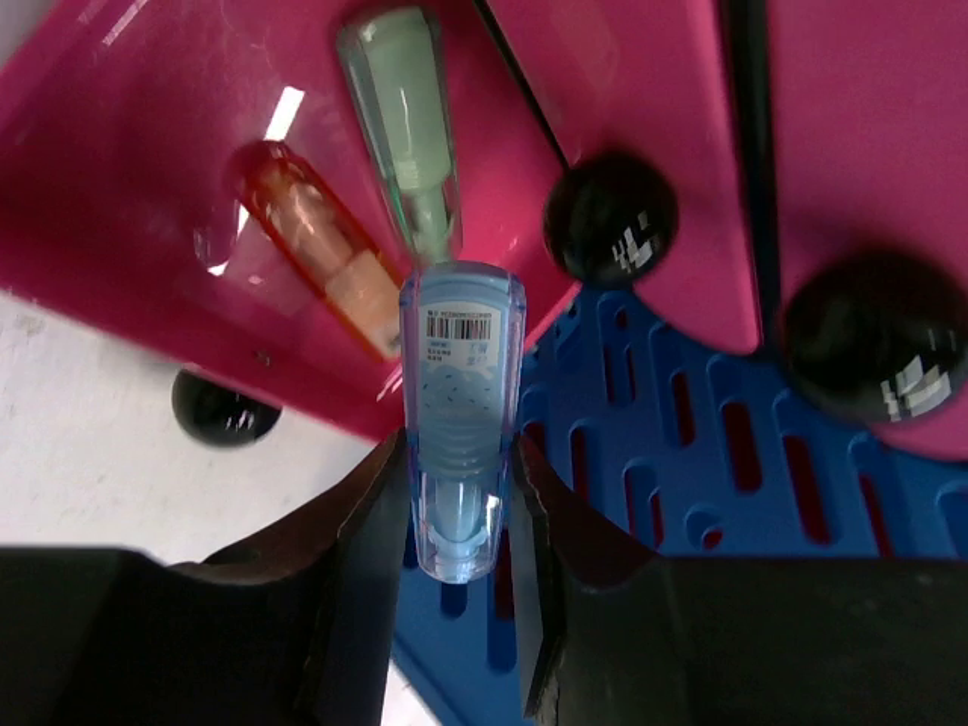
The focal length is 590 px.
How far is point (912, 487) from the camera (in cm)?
18.6
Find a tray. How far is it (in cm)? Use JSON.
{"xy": [121, 167], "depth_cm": 14.0}
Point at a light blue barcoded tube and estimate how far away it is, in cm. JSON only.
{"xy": [457, 409], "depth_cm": 13.3}
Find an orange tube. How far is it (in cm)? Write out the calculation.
Position in the image: (310, 242)
Edges: (299, 273), (359, 222)
Span in the image = sqrt((359 - 299)^2 + (273 - 222)^2) = 79 px
Real span: about 2.3 cm
Distance from the camera = focal length * real span / span in the image = 590 * 2.3 / 79 = 17.2 cm
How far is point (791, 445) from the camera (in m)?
0.209
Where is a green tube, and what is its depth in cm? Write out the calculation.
Position in the image: (401, 121)
Edges: (367, 142), (450, 131)
Span in the image = sqrt((450 - 367)^2 + (142 - 131)^2) = 84 px
Real span: about 2.4 cm
Distance from the camera = focal length * real span / span in the image = 590 * 2.4 / 84 = 16.9 cm
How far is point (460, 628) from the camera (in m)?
0.227
